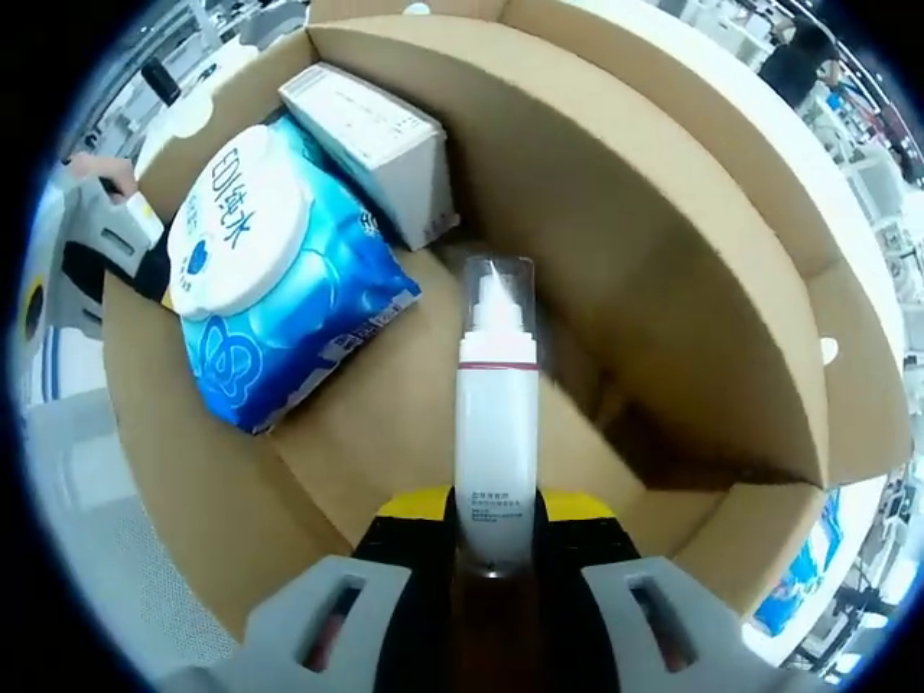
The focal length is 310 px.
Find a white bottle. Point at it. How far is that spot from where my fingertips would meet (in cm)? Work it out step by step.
Where the fingertips would meet: pixel (511, 477), depth ≈ 12.8 cm
White bottle: pixel (498, 371), depth ≈ 10.2 cm
Forward = object depth − fingertip depth = 10.2 − 12.8 = -2.6 cm
Right of the fingertips ≈ -0.7 cm
Down from the fingertips ≈ -4.9 cm
Distance = √(forward² + right² + down²) = √((-2.6)² + (-0.7)² + (-4.9)²) = 5.6 cm
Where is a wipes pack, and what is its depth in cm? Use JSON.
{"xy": [286, 277], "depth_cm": 7.7}
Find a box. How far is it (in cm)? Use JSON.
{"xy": [390, 145], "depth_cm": 7.2}
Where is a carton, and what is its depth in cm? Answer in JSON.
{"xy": [698, 412], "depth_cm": 8.0}
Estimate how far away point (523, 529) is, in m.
0.095
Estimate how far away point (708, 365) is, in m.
0.063
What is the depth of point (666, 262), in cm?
5.5
